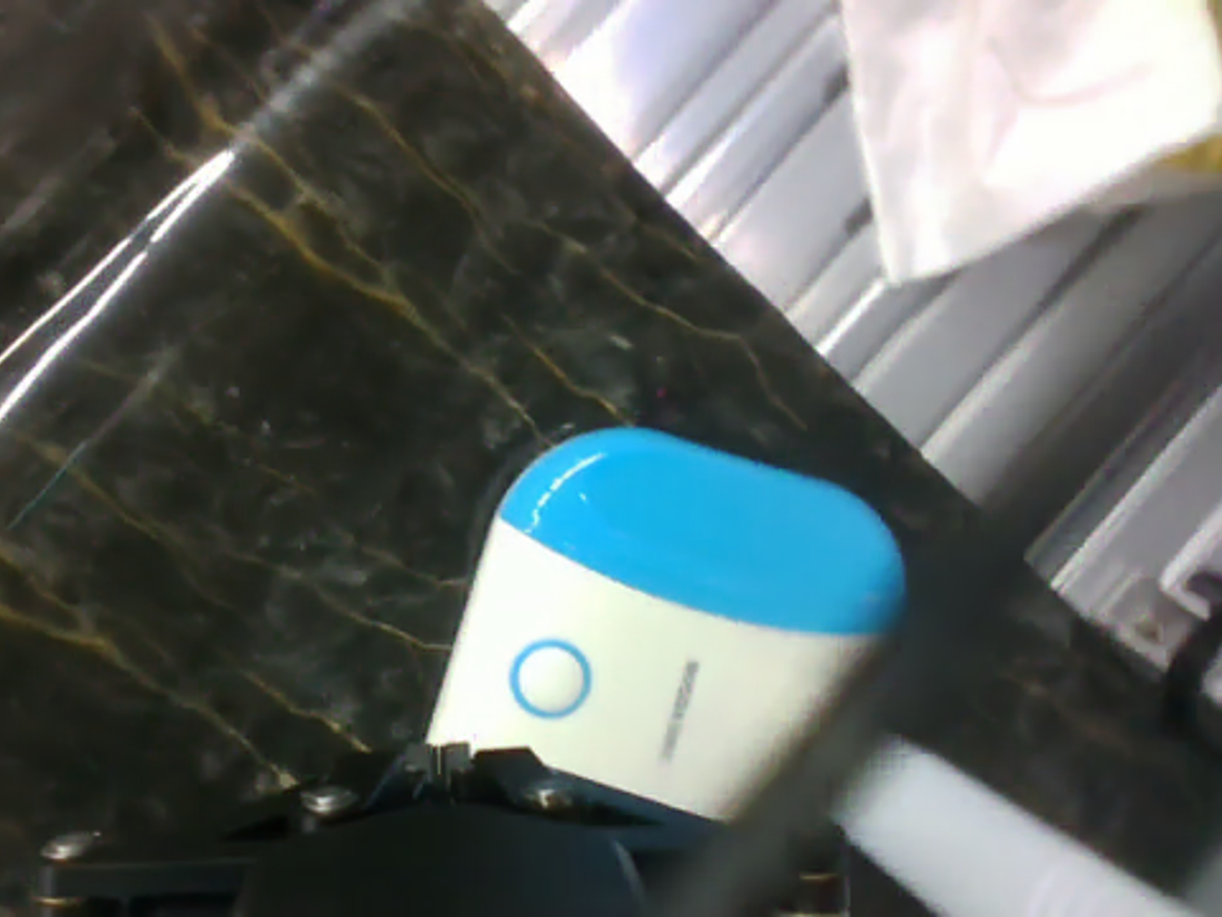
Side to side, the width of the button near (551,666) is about 2.6 centimeters.
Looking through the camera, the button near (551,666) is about 38.1 centimeters away.
